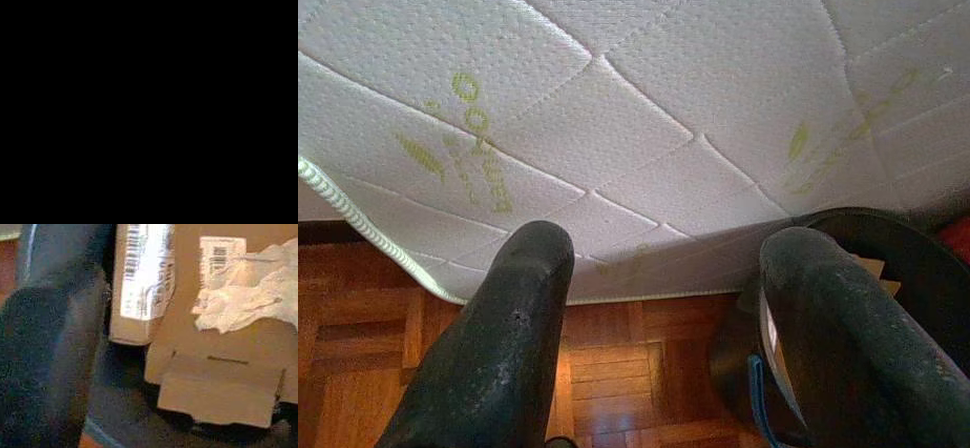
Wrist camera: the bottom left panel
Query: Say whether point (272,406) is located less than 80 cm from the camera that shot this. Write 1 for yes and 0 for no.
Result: 1
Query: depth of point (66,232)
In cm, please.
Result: Relative to the camera, point (66,232) sits at a depth of 37.8 cm.
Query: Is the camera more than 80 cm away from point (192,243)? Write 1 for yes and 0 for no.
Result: 0
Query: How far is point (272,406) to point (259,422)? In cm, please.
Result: In the real scene, point (272,406) and point (259,422) are separated by 2.0 cm, point to point.
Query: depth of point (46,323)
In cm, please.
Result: Point (46,323) lies at roughly 7.0 cm from the camera.
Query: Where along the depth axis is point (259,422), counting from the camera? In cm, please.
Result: From where the picture was taken, point (259,422) is about 39.5 cm away.
